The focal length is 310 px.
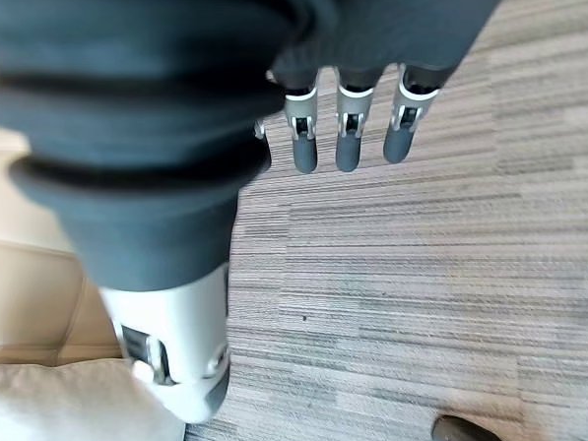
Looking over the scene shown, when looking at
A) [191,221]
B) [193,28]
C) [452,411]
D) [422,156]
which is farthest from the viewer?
[422,156]

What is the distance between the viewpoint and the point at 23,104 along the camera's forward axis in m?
0.049

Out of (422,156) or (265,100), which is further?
(422,156)

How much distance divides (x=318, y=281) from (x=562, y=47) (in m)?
0.664

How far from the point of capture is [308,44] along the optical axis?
0.230 feet

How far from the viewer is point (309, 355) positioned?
0.625 m

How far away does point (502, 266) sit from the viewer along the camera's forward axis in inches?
21.87

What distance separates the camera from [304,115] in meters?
0.134

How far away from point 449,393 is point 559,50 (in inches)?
26.77

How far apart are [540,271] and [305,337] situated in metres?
0.436

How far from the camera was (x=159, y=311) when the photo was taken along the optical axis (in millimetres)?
81

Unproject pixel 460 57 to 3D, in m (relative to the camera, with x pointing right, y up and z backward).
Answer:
(0.044, 0.043, -0.084)

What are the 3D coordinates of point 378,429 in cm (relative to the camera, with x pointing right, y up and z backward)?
(15.0, -37.2, -54.4)

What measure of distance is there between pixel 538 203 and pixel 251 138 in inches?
26.08

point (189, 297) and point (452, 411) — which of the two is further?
point (452, 411)

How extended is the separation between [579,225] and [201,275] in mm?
677

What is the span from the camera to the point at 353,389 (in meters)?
0.579

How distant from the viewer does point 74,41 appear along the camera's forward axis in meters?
0.041

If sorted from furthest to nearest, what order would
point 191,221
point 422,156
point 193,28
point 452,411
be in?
point 422,156 → point 452,411 → point 191,221 → point 193,28

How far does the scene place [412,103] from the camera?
13.5cm

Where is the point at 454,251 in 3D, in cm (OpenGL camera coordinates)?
(30.0, -5.9, -58.8)

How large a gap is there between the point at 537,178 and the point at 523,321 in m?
0.256

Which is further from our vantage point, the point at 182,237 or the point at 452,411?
the point at 452,411
